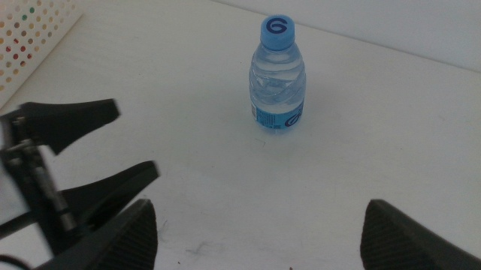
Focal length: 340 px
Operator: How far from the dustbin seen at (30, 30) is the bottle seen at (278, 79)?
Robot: ~38.4 centimetres.
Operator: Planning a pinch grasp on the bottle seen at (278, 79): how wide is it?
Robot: ~6.0 centimetres.
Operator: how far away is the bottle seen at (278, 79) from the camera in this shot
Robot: ~35.6 centimetres.
